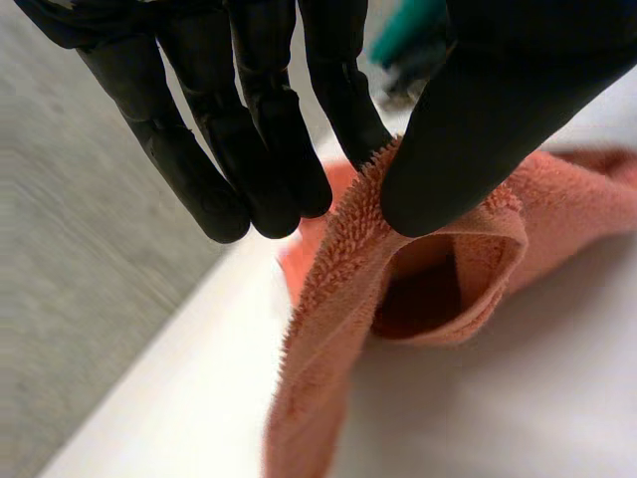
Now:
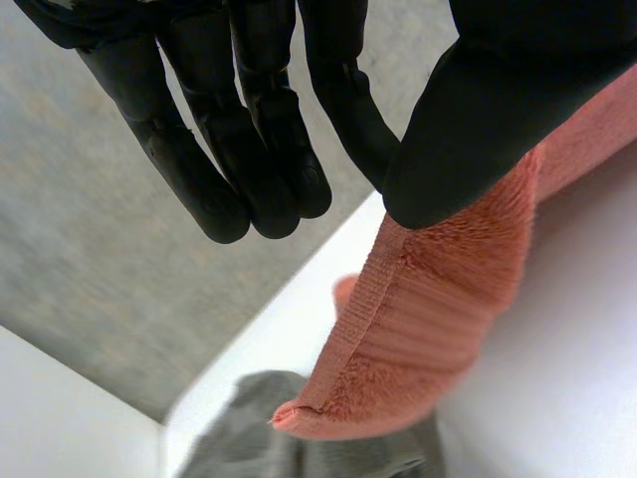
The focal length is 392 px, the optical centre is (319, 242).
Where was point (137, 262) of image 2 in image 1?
out of view
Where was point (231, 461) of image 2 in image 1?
out of view
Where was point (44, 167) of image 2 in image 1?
out of view
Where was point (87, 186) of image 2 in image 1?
out of view
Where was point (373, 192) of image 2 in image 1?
[172, 321]
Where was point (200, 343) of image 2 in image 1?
out of view
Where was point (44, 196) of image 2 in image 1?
out of view
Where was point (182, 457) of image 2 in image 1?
out of view
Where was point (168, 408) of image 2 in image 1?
out of view
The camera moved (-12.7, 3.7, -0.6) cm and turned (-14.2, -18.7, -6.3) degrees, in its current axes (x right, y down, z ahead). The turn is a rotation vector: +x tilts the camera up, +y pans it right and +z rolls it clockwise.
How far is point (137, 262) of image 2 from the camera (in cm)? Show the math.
In image 1: out of view, so can't triangulate
Depth by eye ≈ 60.8 cm
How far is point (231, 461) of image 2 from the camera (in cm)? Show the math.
In image 1: out of view, so can't triangulate
Depth by eye ≈ 31.3 cm
